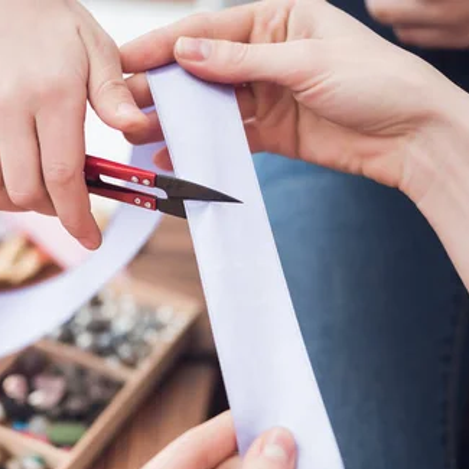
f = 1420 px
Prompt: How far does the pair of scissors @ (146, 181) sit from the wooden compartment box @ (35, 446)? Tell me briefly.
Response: It's about 19.1 cm.

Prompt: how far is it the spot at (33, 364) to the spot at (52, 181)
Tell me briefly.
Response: I get 17.5 cm.

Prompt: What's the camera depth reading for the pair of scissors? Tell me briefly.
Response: 78.8 cm.

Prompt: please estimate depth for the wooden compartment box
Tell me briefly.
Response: Around 87.4 cm.

